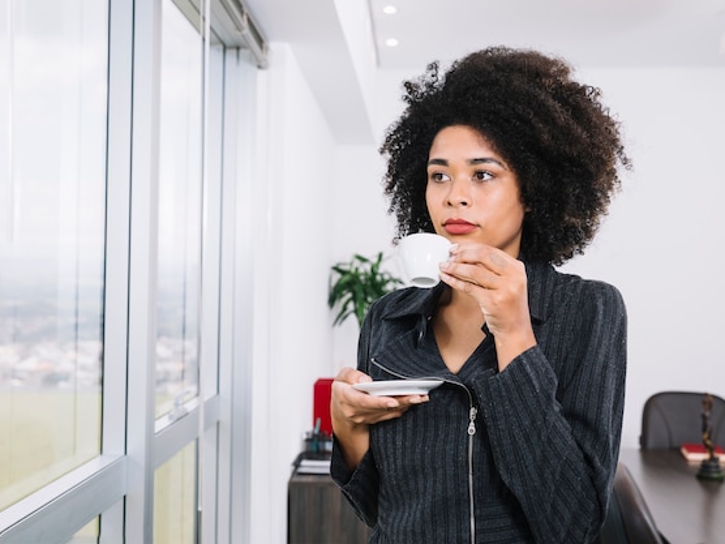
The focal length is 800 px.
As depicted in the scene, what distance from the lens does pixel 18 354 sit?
1454 millimetres

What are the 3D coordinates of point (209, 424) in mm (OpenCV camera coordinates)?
(-551, 549, 2875)

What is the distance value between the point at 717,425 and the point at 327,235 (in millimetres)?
2521

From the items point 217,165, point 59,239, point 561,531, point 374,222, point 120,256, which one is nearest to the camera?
point 561,531

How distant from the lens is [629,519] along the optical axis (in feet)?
7.28

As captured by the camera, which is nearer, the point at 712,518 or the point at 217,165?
the point at 712,518

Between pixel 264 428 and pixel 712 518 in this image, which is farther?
pixel 264 428

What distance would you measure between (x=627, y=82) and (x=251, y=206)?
11.8 feet

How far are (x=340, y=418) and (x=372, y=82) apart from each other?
4110 mm

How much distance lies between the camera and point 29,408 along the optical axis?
1518mm

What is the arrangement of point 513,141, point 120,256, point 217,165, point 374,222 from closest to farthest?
1. point 513,141
2. point 120,256
3. point 217,165
4. point 374,222

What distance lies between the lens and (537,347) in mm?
1090

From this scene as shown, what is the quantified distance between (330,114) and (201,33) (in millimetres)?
2357

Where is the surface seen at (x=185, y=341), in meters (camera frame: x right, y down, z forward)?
(-0.57, 0.22, 2.56)

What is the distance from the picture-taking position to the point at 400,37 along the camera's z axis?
497cm

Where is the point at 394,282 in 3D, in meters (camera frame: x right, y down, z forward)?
(0.21, 0.07, 5.26)

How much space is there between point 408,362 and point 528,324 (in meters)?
0.23

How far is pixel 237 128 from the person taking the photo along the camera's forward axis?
3077 millimetres

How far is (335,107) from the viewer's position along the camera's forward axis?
181 inches

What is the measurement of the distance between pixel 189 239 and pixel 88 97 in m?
0.82

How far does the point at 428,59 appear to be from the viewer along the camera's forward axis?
541 centimetres

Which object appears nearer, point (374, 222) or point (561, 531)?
point (561, 531)

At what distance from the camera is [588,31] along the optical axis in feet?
15.9
